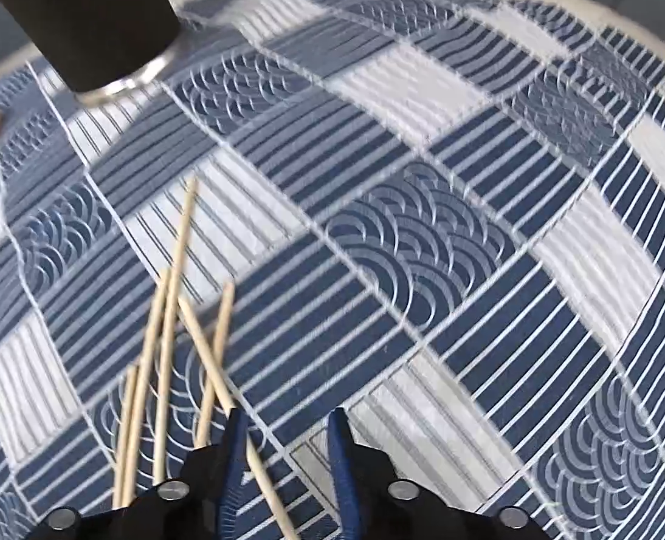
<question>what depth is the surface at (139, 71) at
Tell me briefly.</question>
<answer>Its depth is about 229 mm.</answer>
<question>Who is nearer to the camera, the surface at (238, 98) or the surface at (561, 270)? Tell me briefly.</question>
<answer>The surface at (561, 270), by the look of it.</answer>
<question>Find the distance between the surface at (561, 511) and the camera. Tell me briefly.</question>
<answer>118 mm.</answer>
